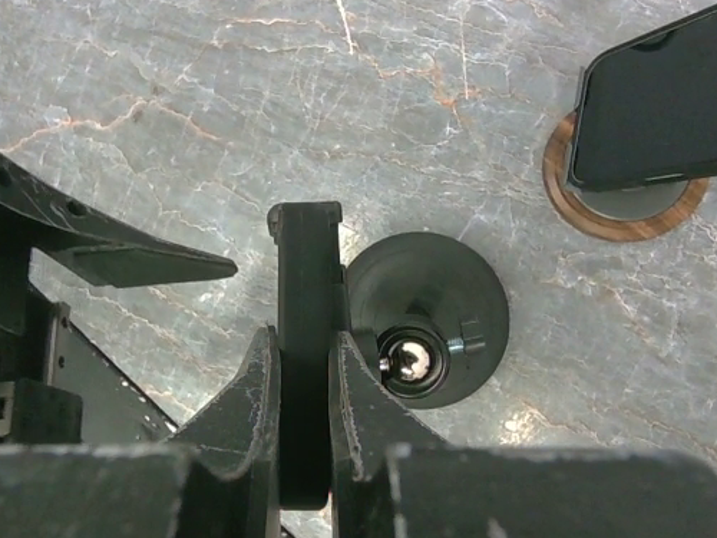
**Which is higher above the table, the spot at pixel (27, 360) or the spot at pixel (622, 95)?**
spot at pixel (27, 360)

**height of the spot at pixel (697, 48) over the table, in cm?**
11.2

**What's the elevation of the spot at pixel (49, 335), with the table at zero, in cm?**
14.9

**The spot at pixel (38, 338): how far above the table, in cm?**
15.3

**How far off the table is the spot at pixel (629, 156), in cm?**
9.1

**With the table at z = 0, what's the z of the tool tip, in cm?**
23.1

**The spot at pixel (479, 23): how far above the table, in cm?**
0.0

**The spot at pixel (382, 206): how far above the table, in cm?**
0.0

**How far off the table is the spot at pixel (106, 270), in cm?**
14.6

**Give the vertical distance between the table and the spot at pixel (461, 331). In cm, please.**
1.5

